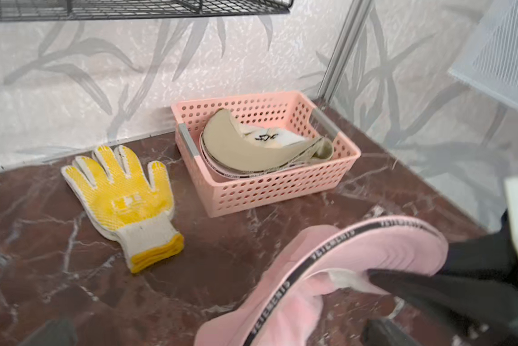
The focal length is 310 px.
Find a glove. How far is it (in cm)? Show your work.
Position in the image: (126, 202)
Edges: (94, 225), (168, 179)
Apparent span = √((168 − 94)² + (225 − 179)²) = 87 px
True span ≈ 13.4 cm
Depth = focal length × true span / apparent span = 310 × 13.4 / 87 = 47.7 cm
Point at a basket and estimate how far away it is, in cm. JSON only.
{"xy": [283, 109], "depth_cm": 68.2}
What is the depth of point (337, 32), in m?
0.787
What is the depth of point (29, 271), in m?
0.387
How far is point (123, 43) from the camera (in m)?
0.517
